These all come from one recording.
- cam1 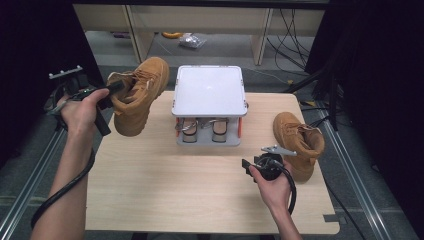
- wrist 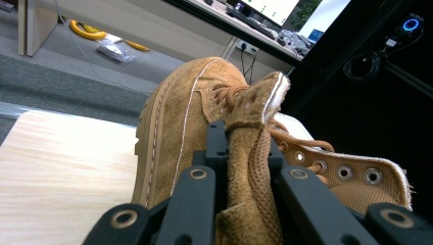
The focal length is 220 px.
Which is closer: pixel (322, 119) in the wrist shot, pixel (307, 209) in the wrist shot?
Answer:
pixel (307, 209) in the wrist shot
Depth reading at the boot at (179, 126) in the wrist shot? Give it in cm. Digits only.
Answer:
15.8
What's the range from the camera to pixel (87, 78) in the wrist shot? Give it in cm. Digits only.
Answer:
149.1
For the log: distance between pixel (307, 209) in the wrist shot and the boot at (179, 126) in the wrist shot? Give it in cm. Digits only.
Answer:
11.5
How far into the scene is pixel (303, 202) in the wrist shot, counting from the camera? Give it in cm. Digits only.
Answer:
5.8
